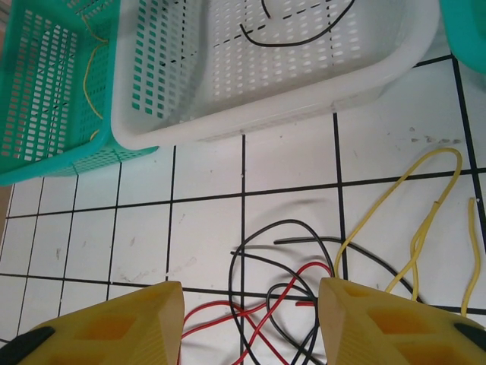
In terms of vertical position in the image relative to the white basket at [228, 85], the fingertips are further down.
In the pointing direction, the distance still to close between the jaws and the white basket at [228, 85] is 301 mm.
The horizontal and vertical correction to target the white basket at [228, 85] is 20 mm left and 20 mm up.
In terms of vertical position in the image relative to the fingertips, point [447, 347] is further down.
